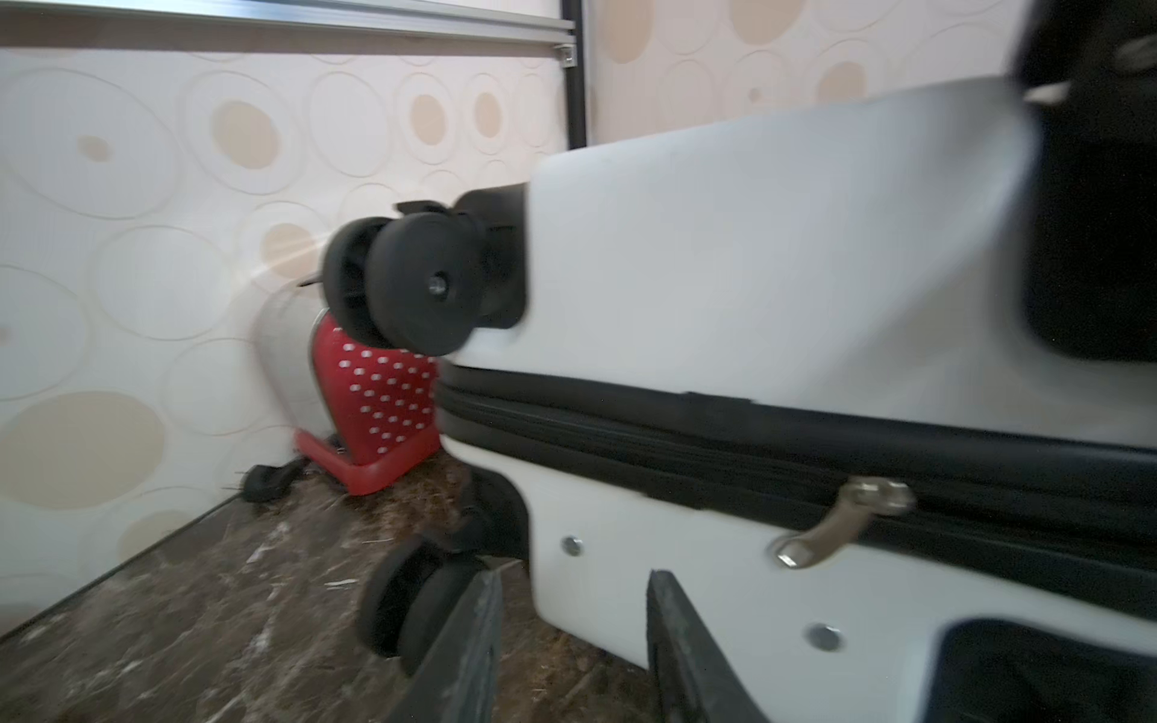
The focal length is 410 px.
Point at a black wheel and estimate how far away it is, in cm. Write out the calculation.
Position in the image: (411, 561)
Edge pixels: (369, 581), (412, 602)
Size in pixels = √((412 - 369)² + (602 - 581)²) = 48 px
Real size ≈ 2.3 cm
Distance from the camera = focal length × real size / size in pixels = 410 × 2.3 / 48 = 19.6 cm
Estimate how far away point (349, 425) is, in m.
0.392
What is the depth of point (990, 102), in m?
0.096
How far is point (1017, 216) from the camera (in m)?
0.097
